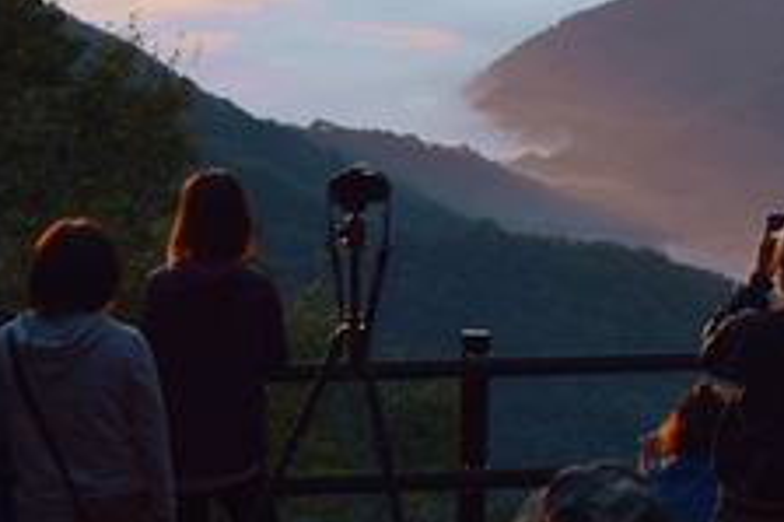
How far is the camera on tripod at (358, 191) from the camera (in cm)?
696.1
